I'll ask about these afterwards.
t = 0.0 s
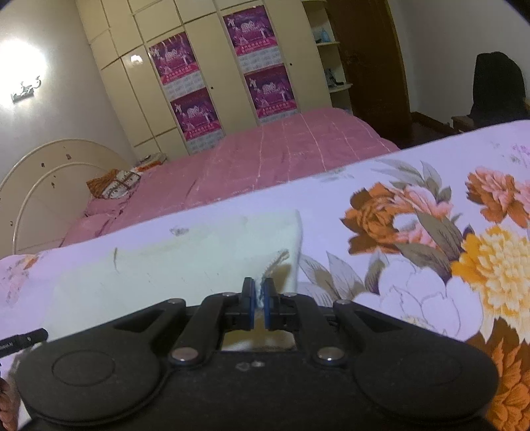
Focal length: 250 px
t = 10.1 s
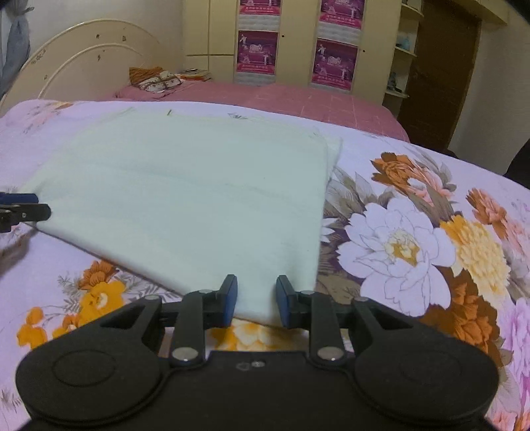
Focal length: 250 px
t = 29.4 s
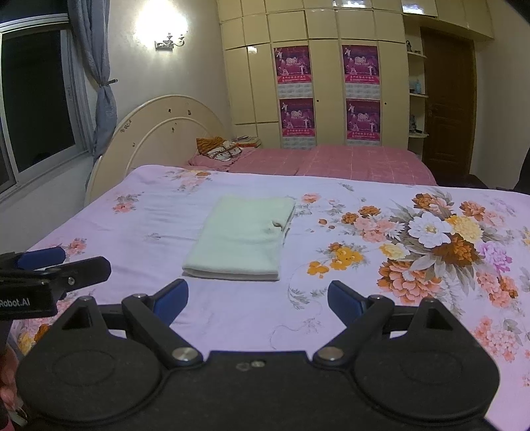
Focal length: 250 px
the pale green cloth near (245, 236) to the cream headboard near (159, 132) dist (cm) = 149.0
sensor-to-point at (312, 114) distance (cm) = 247.5
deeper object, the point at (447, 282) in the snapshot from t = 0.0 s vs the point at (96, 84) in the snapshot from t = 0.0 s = point at (96, 84) in the snapshot from t = 0.0 s
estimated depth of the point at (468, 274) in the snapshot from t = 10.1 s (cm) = 16.7
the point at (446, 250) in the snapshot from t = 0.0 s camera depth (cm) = 17.1
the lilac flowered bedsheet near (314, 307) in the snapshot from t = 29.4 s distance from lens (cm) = 35.5
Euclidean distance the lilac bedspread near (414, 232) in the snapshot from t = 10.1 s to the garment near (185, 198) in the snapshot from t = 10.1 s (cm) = 20.9
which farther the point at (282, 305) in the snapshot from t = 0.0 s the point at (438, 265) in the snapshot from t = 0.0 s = point at (438, 265) in the snapshot from t = 0.0 s
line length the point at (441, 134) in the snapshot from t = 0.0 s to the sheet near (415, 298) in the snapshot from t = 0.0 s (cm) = 287.6
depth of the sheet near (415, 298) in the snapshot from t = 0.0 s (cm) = 15.3
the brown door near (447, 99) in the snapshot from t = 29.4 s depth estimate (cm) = 219.3
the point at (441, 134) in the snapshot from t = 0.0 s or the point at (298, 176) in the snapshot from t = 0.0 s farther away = point at (441, 134) in the snapshot from t = 0.0 s
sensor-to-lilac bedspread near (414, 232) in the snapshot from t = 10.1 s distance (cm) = 20.3
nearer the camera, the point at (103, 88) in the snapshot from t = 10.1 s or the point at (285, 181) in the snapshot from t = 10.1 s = point at (285, 181) in the snapshot from t = 10.1 s
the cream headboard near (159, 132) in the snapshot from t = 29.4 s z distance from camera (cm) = 160.4
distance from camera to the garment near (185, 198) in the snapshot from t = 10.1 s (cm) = 19.0
